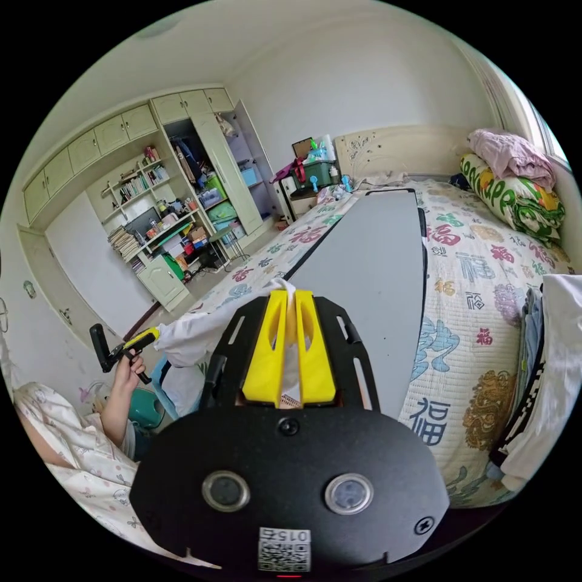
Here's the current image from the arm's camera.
From the lens, the grey board seen at (370, 254) is about 0.90 m away.
The point at (162, 230) appears at a camera distance of 2.70 m.
By my estimate, the point at (226, 210) is 3.59 m from the camera.
Of the point at (154, 267) and the point at (275, 242), the one with the larger depth is the point at (154, 267).
The camera sees the point at (191, 153) at a depth of 2.63 m.
The z-distance from the camera to the point at (441, 322) is 0.46 m.
